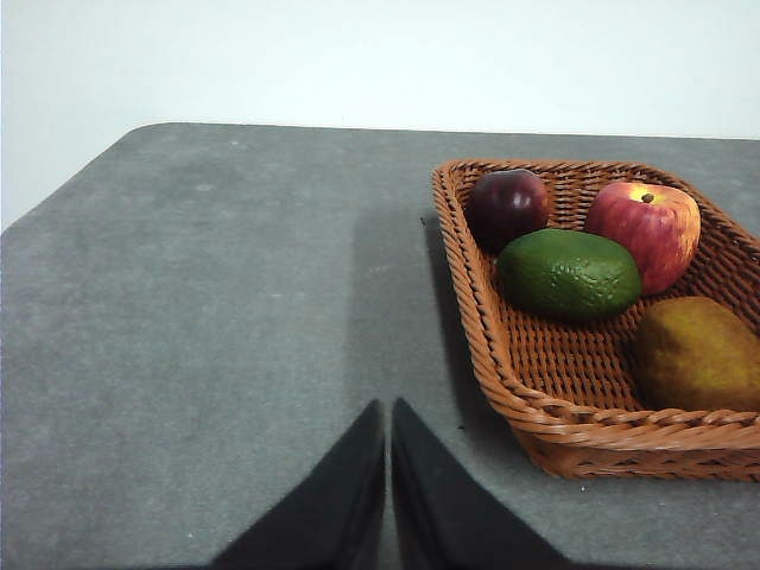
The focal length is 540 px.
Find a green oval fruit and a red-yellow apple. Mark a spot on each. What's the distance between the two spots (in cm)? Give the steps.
Green oval fruit: at (568, 273), depth ≈ 31.0 cm
Red-yellow apple: at (643, 226), depth ≈ 33.4 cm
Gap in the image plane ≈ 6.1 cm
Depth gap = 33.4 - 31.0 = 2.4 cm
Straight-line distance = sqrt(gap in the image plane^2 + depth gap^2) = sqrt(6.1^2 + 2.4^2) = 6.6 cm
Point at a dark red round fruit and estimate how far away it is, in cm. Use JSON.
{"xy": [508, 206], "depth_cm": 37.8}
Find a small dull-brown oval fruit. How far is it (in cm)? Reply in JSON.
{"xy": [695, 354], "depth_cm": 25.2}
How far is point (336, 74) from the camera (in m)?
0.66
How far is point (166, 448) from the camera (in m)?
0.26
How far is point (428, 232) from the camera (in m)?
0.46
